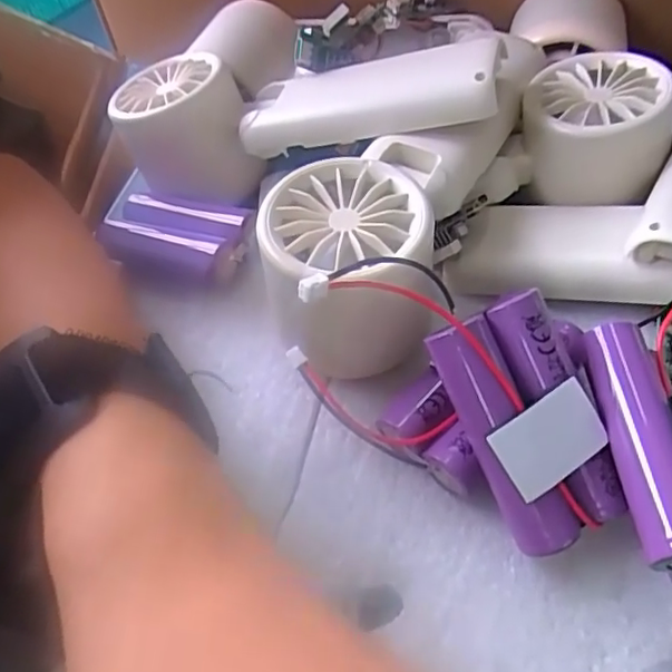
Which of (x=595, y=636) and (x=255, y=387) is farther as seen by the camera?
(x=255, y=387)

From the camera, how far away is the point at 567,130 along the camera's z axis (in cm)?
23.6

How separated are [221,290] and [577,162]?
0.145m

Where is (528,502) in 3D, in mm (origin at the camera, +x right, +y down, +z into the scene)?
(51, 44, 175)

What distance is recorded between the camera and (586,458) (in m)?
0.177

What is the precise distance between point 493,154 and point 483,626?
16.4 cm

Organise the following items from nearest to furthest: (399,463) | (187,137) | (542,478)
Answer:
(542,478), (399,463), (187,137)

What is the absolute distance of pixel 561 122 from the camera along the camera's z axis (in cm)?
23.7

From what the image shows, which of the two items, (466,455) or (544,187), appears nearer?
(466,455)

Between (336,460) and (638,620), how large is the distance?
0.094m

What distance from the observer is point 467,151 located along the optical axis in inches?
9.21

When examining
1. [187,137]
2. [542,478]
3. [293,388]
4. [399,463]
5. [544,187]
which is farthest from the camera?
[187,137]

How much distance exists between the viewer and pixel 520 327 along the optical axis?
180mm

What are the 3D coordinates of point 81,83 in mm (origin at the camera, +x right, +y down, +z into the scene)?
(-287, -287, 727)

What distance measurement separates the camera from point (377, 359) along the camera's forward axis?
0.227 meters

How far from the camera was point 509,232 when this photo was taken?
24.9cm

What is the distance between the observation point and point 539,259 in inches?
9.37

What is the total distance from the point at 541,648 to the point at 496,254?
13.1 cm

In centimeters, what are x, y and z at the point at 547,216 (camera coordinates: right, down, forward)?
(8.1, -4.6, 24.9)

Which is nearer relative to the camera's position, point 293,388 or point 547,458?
point 547,458

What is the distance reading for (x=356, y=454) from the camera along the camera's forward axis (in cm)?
21.2

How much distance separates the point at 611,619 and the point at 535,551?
0.086ft
